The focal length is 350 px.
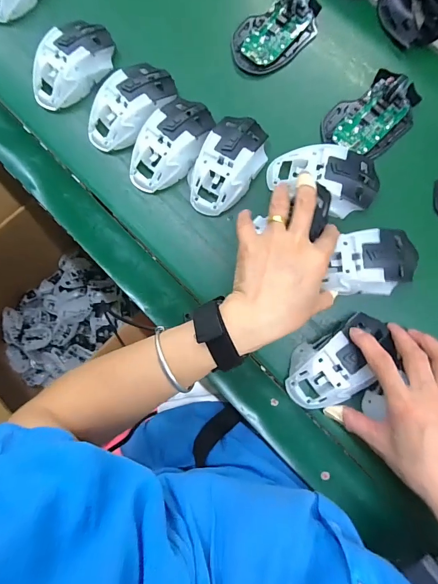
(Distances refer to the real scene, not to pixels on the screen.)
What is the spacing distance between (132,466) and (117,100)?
14.33 inches

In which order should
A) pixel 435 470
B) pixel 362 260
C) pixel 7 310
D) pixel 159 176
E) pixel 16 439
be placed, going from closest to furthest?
pixel 16 439 < pixel 435 470 < pixel 362 260 < pixel 159 176 < pixel 7 310

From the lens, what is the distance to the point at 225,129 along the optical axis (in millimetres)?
376

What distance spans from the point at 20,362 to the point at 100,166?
914mm

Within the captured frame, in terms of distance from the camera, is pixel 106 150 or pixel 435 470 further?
pixel 106 150

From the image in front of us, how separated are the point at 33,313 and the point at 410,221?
101.4 centimetres

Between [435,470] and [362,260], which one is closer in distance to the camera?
[435,470]

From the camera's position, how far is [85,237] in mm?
393

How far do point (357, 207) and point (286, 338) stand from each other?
16.1 cm

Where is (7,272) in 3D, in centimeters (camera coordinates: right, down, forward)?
(-61.5, -5.8, 99.2)

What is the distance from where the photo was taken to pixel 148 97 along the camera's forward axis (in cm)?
38.6

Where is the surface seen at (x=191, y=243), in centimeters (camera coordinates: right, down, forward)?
(-3.2, -5.5, 39.4)

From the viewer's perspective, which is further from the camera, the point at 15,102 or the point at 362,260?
the point at 15,102

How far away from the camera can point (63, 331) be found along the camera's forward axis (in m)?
0.993

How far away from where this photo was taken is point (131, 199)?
0.401 metres

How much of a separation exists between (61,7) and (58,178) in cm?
24.7

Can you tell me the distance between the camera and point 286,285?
29.0 cm

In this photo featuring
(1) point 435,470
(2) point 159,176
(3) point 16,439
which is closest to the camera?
(3) point 16,439

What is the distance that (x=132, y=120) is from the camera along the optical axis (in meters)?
0.386

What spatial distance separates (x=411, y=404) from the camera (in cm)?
29.8

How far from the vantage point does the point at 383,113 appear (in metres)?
0.396

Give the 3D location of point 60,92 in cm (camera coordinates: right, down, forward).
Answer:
(-18.8, -23.6, 40.4)
